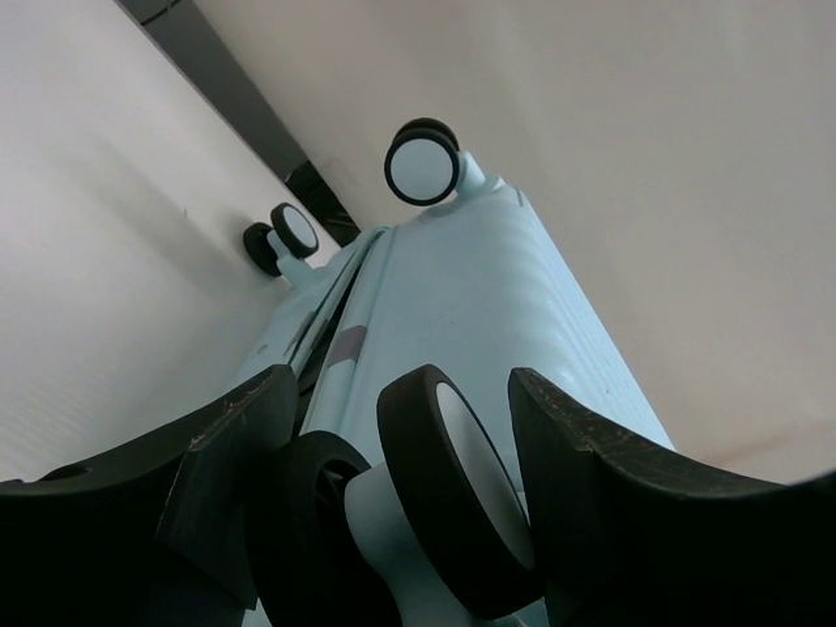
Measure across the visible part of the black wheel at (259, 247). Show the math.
Real size ≈ 4.5 cm
Endpoints: (255, 224), (264, 271)
Apparent size = √((264 - 255)² + (271 - 224)²) = 48 px
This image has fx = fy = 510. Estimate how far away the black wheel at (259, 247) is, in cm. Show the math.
Depth = focal length · real size / apparent size = 510 · 4.5 / 48 = 47.8 cm
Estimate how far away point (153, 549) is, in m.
0.071
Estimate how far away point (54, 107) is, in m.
0.355
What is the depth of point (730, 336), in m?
0.734
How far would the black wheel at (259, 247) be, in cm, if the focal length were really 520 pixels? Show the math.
Depth = focal length · real size / apparent size = 520 · 4.5 / 48 = 48.8 cm
